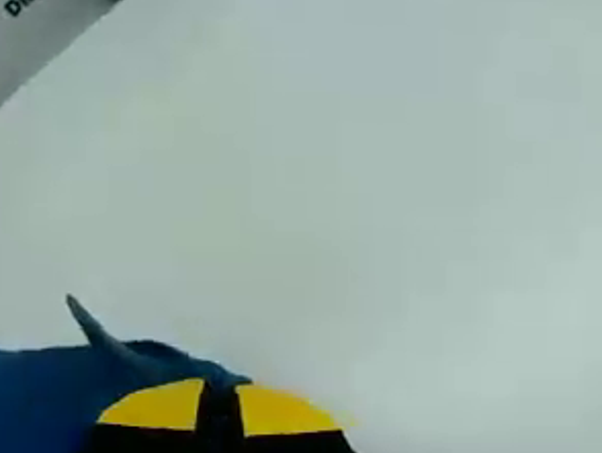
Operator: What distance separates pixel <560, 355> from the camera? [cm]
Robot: Looking through the camera, pixel <560, 355> is about 12.5 cm away.
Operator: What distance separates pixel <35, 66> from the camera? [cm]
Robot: Looking through the camera, pixel <35, 66> is about 215.0 cm away.
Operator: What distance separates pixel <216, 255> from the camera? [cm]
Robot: Looking through the camera, pixel <216, 255> is about 22.7 cm away.
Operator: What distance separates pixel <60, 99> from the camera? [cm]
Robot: Looking through the camera, pixel <60, 99> is about 57.7 cm away.
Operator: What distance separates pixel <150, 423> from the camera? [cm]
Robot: Looking through the camera, pixel <150, 423> is about 8.4 cm away.
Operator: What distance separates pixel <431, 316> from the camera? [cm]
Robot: Looking through the camera, pixel <431, 316> is about 15.7 cm away.
